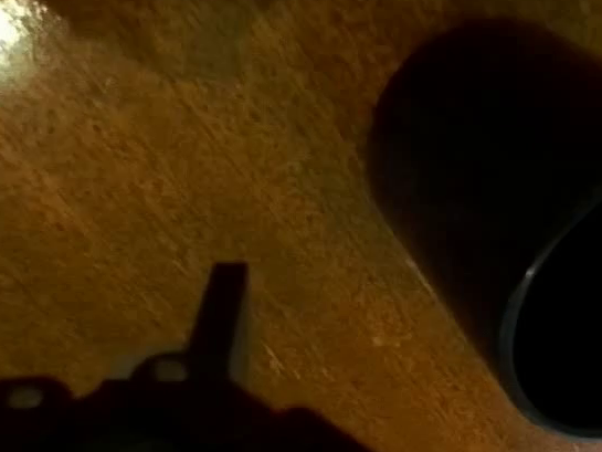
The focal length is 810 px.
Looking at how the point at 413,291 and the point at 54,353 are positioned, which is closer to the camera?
the point at 54,353

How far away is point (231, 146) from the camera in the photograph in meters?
0.239

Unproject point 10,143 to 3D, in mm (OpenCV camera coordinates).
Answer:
(-79, -23, 222)

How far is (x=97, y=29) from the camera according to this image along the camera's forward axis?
8.40 inches

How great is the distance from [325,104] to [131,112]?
0.057 meters

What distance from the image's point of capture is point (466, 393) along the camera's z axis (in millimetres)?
316

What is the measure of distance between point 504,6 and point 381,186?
0.214ft

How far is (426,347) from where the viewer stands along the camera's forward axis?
299 mm

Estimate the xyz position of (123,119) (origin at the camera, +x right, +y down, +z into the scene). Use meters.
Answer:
(-0.050, -0.030, 0.227)

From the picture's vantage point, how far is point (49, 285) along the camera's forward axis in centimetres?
24.6

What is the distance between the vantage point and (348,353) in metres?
0.291

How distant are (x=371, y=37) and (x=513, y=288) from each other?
9.6cm

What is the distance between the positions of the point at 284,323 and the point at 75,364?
69mm

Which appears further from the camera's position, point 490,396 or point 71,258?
point 490,396

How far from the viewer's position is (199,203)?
0.246 m

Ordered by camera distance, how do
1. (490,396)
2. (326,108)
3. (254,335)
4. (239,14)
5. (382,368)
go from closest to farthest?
(239,14)
(326,108)
(254,335)
(382,368)
(490,396)

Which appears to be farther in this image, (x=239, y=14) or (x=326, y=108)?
(x=326, y=108)

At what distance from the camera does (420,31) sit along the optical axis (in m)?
0.238

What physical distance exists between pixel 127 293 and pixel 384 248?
0.085 meters

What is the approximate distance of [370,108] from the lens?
9.68 inches

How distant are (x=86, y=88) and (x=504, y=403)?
8.08 inches

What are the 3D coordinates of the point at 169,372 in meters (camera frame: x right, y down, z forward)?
(-0.018, 0.021, 0.115)

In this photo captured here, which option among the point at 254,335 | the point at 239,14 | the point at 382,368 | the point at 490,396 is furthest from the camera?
the point at 490,396
